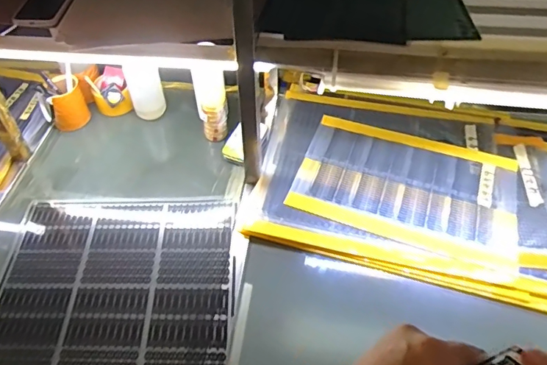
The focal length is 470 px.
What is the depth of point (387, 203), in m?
0.870
